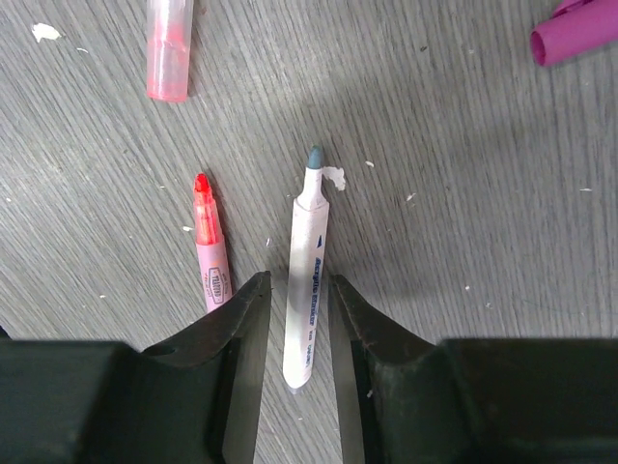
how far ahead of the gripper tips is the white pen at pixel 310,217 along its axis 7 mm
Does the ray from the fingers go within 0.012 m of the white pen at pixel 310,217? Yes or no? no
